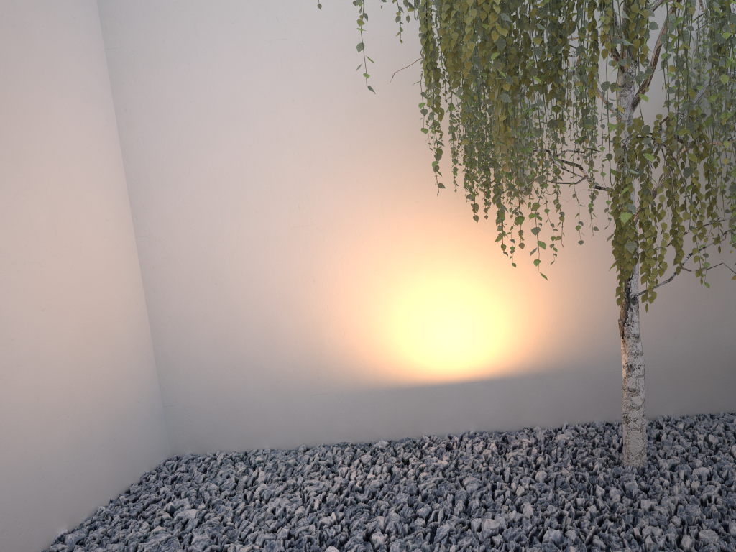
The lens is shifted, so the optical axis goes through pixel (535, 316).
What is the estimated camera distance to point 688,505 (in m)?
2.32

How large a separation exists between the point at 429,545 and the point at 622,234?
4.23 ft

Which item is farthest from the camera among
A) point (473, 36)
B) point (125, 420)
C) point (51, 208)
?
point (125, 420)

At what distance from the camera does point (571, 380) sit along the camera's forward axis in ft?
10.6

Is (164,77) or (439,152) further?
(164,77)

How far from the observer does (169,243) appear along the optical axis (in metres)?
3.00

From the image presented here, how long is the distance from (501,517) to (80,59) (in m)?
2.73

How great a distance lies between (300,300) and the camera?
121 inches

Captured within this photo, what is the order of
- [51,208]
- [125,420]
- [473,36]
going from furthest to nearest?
[125,420] → [51,208] → [473,36]

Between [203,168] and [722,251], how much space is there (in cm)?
264

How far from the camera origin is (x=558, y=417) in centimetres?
326

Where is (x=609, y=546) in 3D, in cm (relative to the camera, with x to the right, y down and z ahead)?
(27, 80, 211)

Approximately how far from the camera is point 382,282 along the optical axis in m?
3.09

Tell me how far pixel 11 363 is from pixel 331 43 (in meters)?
1.86

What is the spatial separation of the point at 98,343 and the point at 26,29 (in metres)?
1.29

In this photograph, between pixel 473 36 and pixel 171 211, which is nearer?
pixel 473 36

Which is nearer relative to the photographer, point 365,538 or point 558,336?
point 365,538

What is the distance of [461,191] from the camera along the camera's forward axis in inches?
119

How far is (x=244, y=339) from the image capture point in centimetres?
311

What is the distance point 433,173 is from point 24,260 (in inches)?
65.6

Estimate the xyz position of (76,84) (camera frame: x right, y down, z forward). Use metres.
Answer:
(-2.03, -1.01, 2.64)

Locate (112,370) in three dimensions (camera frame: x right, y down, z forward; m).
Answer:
(-1.95, 0.25, 2.77)

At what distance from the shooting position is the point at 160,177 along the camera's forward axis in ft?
9.68
